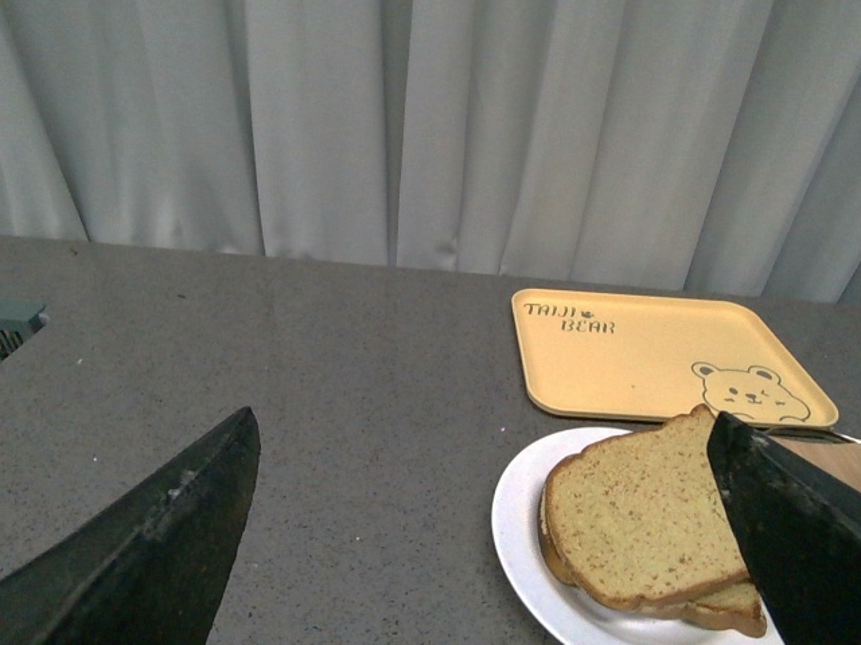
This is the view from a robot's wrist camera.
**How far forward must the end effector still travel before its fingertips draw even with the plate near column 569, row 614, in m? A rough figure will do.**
Approximately 0.12 meters

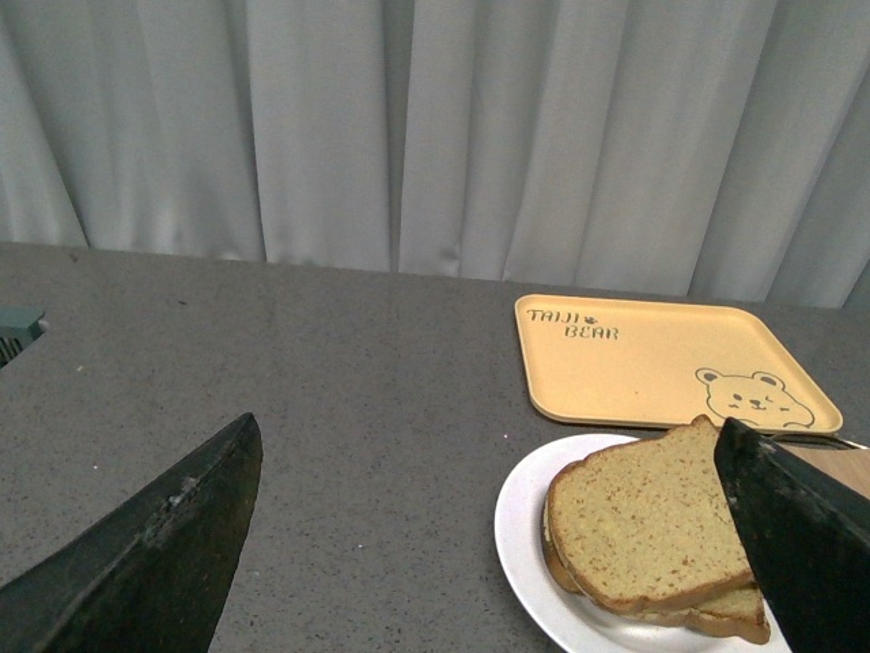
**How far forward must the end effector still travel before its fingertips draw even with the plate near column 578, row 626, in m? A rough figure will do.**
Approximately 0.12 meters

